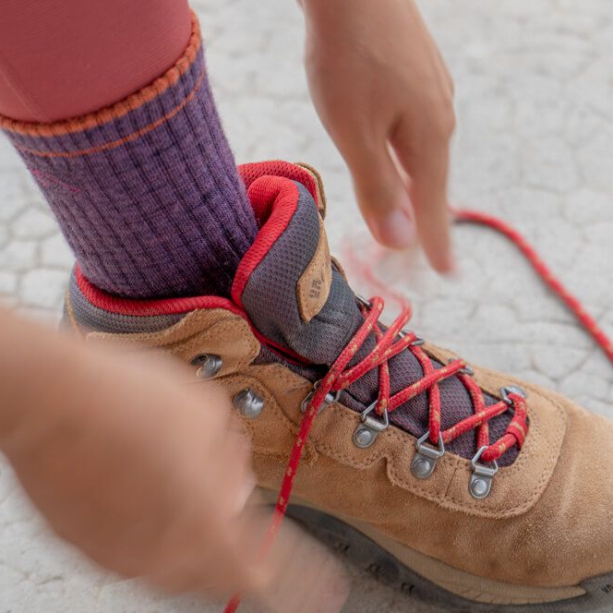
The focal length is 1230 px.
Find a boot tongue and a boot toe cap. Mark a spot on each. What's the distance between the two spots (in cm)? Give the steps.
Boot tongue: at (328, 306), depth ≈ 47.5 cm
Boot toe cap: at (607, 498), depth ≈ 50.5 cm
Gap in the image plane ≈ 13.7 cm
Depth gap = 50.5 − 47.5 = 3.0 cm
Total distance = √(gap in the image plane² + depth gap²) = √(13.7² + 3.0²) = 14.0 cm
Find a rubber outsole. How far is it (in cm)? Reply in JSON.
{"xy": [480, 609], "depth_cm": 52.4}
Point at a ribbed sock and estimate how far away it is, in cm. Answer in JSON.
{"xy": [146, 187], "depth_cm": 43.0}
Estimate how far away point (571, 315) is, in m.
0.635
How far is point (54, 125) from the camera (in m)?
0.411
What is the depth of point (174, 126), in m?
0.425
